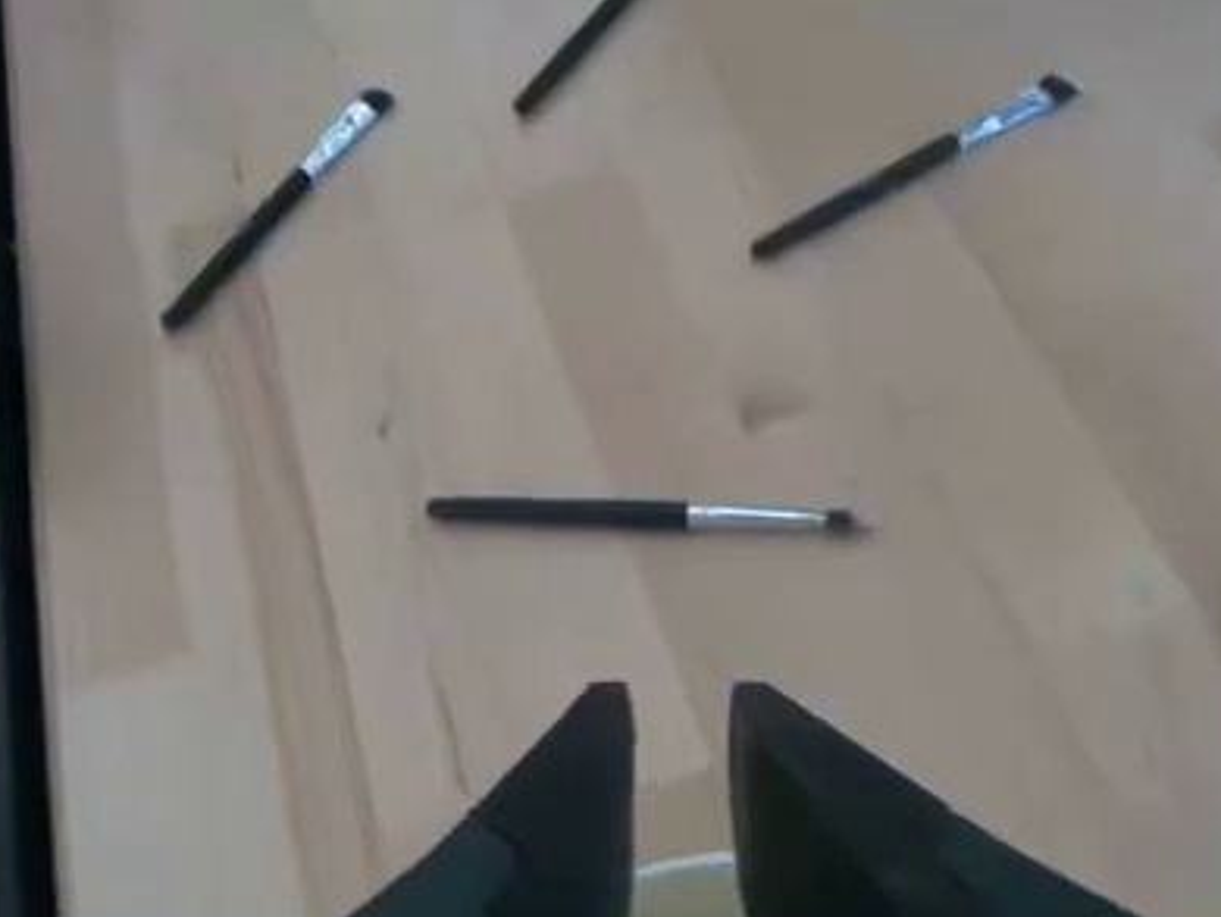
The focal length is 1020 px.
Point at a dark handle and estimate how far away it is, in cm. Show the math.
Pixel: (236, 255)
Edge pixels: (165, 328), (305, 175)
Apparent span = √((305 − 165)² + (328 − 175)²) = 207 px
Real span ≈ 8.3 cm
Depth = focal length × real span / apparent span = 1020 × 8.3 / 207 = 40.9 cm
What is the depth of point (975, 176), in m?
0.36
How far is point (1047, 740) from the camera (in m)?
0.28
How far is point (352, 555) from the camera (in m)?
0.34
